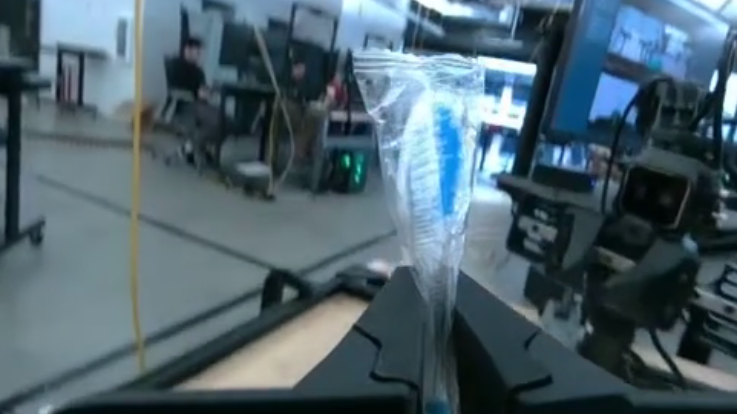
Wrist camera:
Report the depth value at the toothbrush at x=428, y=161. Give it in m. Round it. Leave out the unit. 0.10
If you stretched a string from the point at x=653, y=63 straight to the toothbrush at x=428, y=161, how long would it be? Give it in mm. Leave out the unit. 1361
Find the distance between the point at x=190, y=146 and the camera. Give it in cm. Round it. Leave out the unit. 504
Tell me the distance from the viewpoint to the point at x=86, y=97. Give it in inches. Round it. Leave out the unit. 220
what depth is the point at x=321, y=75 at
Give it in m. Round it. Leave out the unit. 5.23
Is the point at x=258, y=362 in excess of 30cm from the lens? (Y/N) Y.
